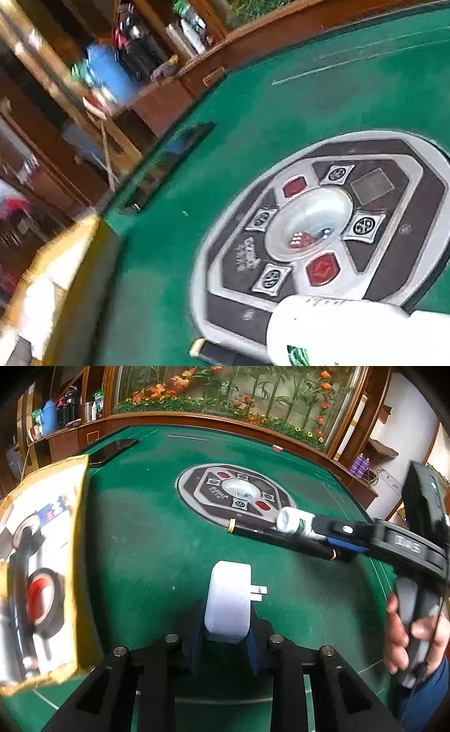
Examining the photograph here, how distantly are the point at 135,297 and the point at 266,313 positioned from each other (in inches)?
6.10

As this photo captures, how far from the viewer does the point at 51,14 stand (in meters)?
1.999

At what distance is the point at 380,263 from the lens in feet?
0.573

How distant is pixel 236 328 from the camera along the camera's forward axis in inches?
8.13

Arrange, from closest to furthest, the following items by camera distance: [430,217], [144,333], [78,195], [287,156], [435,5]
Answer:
[430,217] → [144,333] → [287,156] → [435,5] → [78,195]

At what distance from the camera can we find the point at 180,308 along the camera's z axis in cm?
25.7

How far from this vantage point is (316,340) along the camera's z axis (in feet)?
0.418

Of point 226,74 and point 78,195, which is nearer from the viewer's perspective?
point 226,74

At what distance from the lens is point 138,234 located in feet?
1.344

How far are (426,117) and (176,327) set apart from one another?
0.231m

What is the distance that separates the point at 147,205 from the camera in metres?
0.453

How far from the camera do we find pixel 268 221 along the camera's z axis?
0.266 m

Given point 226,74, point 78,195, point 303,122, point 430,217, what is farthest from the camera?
point 78,195

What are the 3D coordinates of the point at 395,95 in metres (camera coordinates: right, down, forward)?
(0.138, -0.080, 0.296)

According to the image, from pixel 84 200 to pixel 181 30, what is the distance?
2.580m

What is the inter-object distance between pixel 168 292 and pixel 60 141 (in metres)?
3.793

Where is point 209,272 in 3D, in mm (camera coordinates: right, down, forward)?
(-12, 63, 266)

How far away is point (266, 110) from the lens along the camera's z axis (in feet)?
1.456

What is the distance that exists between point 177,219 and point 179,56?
1419 mm

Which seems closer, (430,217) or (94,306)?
(430,217)

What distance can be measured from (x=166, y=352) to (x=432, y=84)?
0.290 metres

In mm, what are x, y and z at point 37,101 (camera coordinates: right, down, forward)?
(-2018, -968, 3661)
